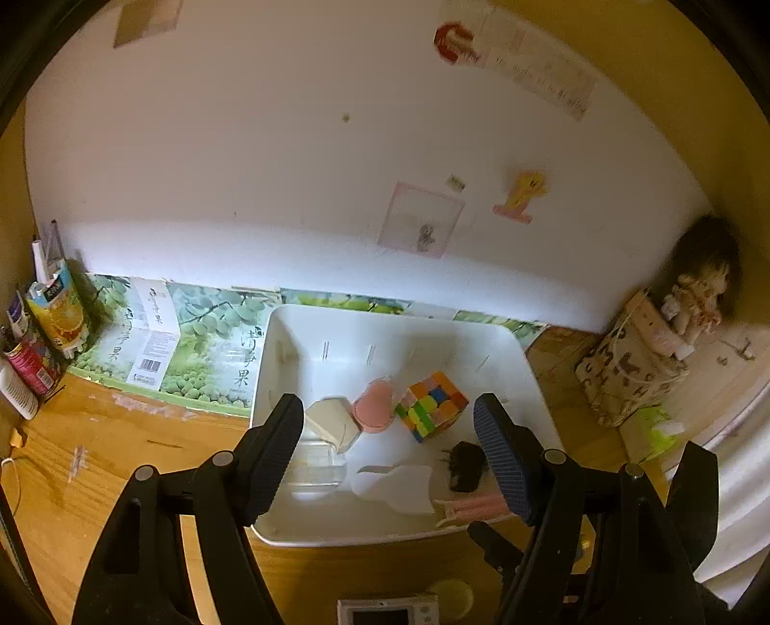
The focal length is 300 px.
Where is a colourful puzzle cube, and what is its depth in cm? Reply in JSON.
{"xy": [432, 404], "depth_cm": 30.5}
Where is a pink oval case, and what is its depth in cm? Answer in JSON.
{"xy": [373, 409], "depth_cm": 32.8}
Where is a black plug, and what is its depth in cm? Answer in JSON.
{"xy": [465, 467], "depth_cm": 29.3}
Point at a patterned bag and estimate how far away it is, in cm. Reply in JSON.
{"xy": [626, 366], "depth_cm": 36.2}
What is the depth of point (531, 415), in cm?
31.4
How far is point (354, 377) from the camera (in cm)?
37.2
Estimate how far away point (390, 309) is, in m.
0.351
